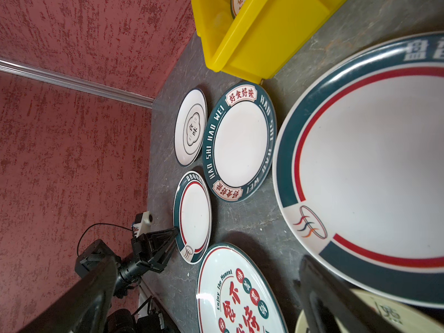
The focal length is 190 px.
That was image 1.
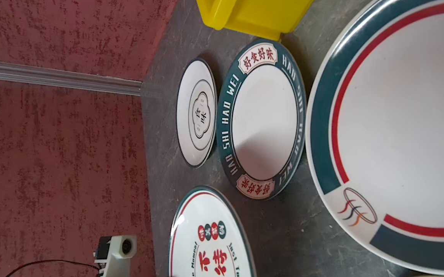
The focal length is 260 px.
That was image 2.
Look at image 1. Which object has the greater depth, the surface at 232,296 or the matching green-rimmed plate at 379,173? the surface at 232,296
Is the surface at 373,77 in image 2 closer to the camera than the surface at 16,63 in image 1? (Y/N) Y
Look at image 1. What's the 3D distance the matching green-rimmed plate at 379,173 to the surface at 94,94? 958 mm
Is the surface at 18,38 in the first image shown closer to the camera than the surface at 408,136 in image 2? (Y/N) N
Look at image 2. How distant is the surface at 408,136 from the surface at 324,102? 75 mm
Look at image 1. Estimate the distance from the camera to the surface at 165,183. 605 mm
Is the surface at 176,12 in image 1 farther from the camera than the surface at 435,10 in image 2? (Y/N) Y
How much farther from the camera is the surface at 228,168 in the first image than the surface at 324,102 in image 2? 103 mm
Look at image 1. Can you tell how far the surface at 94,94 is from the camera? 758 mm
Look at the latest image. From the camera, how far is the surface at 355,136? 206 mm
